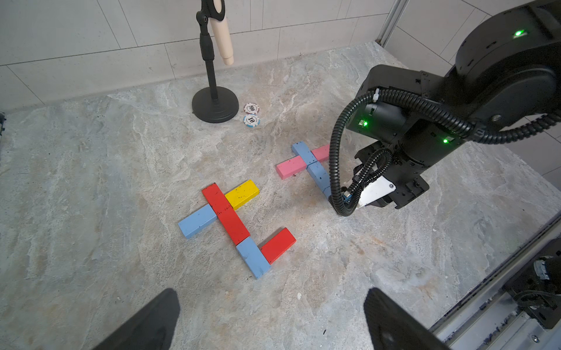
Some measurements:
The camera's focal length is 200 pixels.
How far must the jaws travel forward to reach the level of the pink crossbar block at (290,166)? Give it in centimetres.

32.1 centimetres

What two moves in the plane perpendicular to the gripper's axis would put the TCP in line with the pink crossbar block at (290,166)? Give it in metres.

Right: 0.037 metres, then down: 0.071 metres

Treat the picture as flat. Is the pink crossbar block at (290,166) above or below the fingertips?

Above

